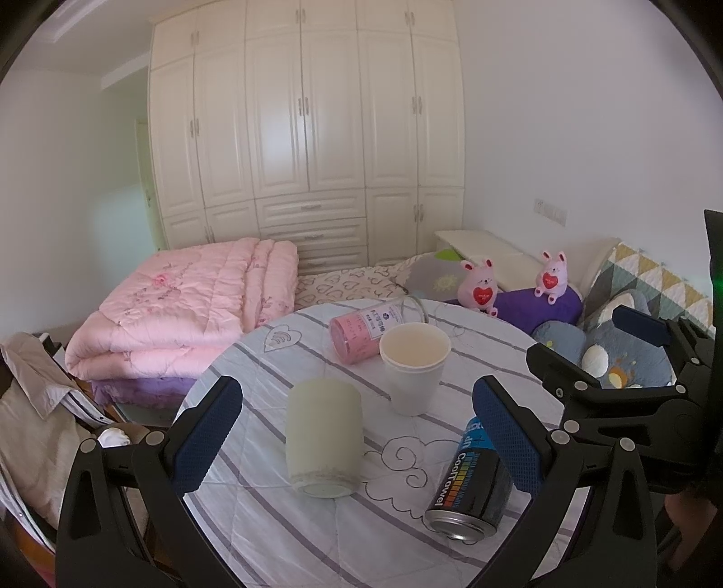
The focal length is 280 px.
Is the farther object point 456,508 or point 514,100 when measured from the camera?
point 514,100

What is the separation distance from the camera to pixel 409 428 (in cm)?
27.7

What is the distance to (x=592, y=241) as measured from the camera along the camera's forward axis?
849 mm

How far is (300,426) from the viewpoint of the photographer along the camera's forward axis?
220 millimetres

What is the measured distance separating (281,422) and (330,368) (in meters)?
0.104

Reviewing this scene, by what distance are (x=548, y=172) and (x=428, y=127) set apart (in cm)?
97.5

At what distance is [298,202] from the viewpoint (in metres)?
1.828

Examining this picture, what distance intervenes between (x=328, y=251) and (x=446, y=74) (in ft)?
5.385

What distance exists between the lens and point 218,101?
4.547 ft

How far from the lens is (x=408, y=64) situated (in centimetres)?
142.4

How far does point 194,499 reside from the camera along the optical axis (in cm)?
18.6

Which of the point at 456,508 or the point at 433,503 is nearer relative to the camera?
the point at 456,508

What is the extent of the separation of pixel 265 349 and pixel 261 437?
6.18 inches

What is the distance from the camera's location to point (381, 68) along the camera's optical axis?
4.705ft

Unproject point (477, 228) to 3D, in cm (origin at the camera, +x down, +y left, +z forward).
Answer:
(-50.5, -87.9, 183.2)

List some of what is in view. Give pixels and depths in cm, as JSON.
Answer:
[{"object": "pink quilt", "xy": [190, 308], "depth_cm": 83.9}, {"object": "pink label", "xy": [373, 328], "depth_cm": 35.6}, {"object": "white paper cup", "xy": [414, 369], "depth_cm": 24.5}, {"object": "pale green cup", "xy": [324, 438], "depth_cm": 21.0}, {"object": "round table", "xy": [271, 520], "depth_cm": 18.1}]

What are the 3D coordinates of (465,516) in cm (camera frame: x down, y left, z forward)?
(15.2, -7.7, 13.9)

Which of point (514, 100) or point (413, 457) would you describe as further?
point (514, 100)
